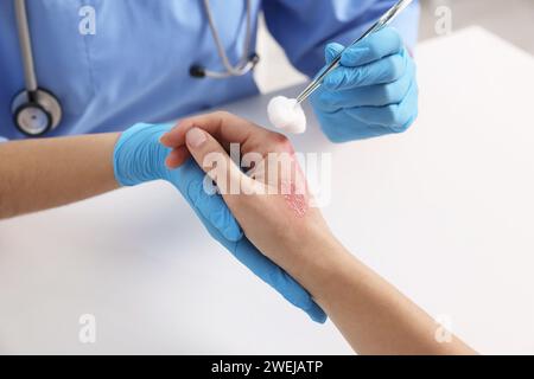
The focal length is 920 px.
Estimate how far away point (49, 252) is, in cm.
74.1
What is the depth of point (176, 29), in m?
0.821
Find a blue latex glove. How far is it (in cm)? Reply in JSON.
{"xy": [210, 209], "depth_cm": 70.3}
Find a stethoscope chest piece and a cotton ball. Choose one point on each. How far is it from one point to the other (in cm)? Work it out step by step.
Stethoscope chest piece: at (36, 111), depth ≈ 79.7 cm
Cotton ball: at (286, 114), depth ≈ 68.4 cm
Difference across the image ≈ 21.5 cm
Depth difference = 79.7 - 68.4 = 11.3 cm
Straight-line distance = √(difference across the image² + depth difference²) = √(21.5² + 11.3²) = 24.3 cm
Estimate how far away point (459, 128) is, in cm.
87.6
